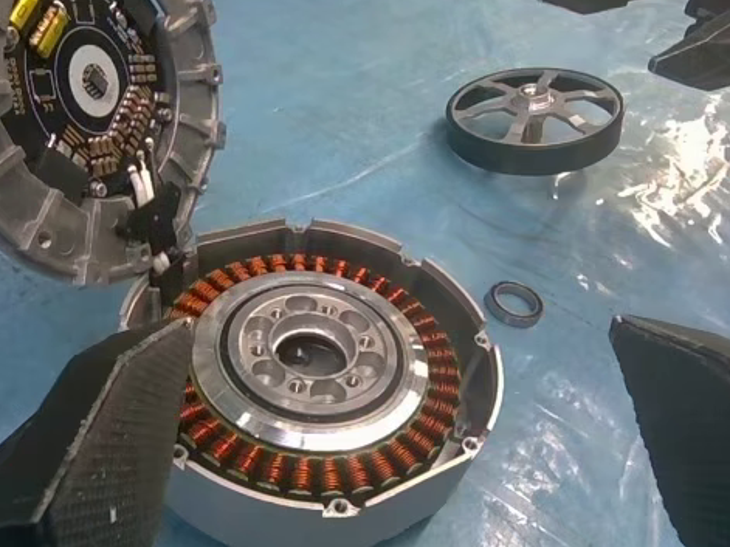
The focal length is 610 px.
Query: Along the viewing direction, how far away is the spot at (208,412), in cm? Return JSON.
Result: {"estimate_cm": 13.5}
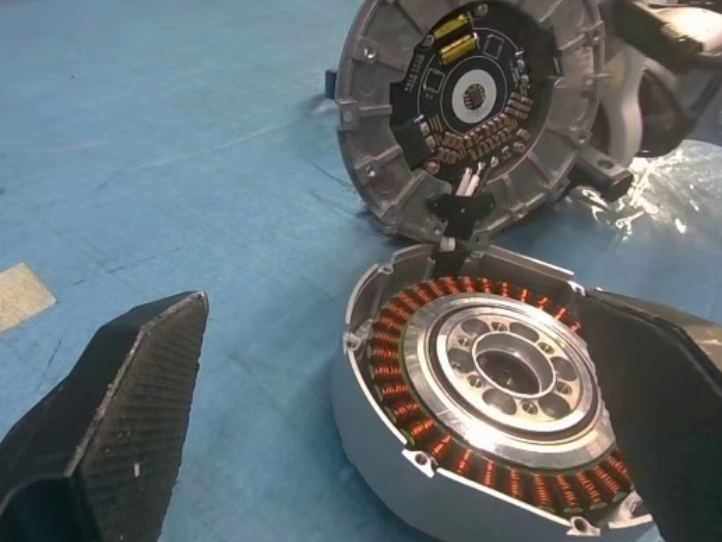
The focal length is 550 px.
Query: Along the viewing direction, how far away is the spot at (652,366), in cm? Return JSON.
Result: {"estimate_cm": 8.0}
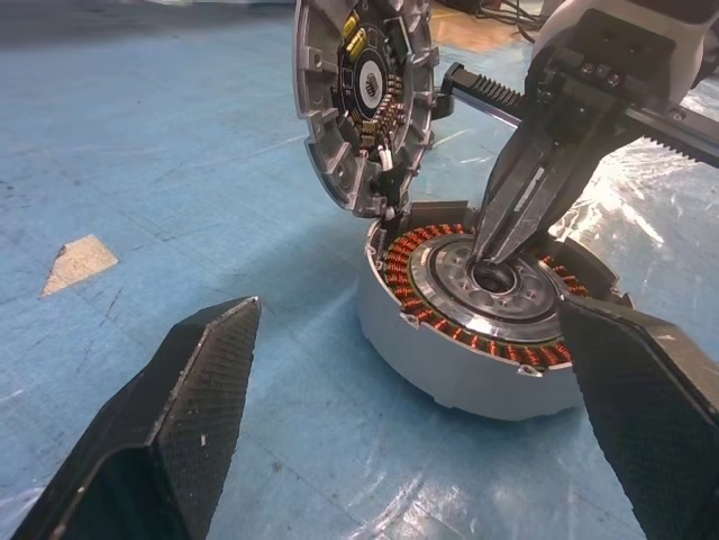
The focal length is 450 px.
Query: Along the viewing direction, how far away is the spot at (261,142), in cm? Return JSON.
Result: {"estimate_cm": 29.1}
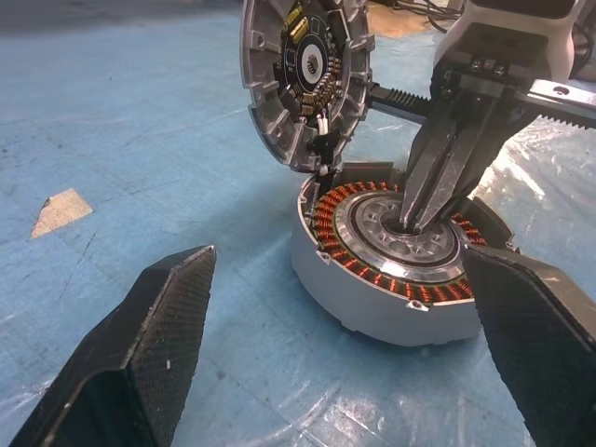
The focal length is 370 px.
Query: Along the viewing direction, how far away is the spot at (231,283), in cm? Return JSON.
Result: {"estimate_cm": 15.8}
